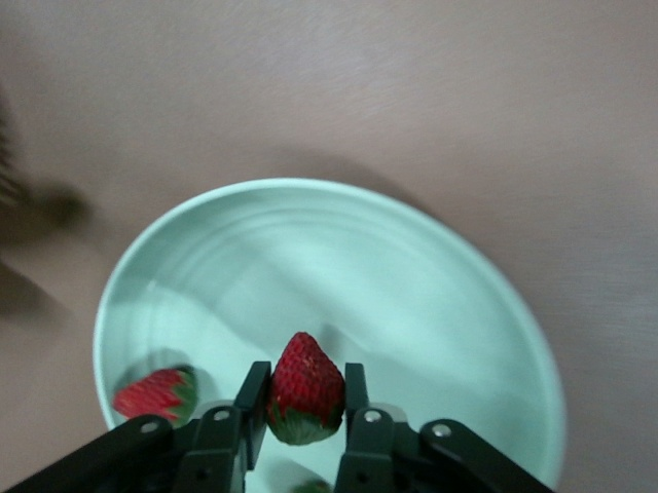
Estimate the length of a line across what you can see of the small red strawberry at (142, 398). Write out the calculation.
True size ≈ 3.8 cm
Endpoints: (113, 401), (197, 395)
Size in pixels = sqrt((197 - 113)^2 + (401 - 395)^2) = 84 px
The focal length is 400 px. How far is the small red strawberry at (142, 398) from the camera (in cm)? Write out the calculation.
Distance = focal length * true size / size in pixels = 400 * 3.8 / 84 = 18.1 cm
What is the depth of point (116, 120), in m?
0.18
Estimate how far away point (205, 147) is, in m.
0.17
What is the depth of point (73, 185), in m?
0.19
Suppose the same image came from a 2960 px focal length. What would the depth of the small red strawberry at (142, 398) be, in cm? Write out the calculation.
Distance = focal length * true size / size in pixels = 2960 * 3.8 / 84 = 133.9 cm
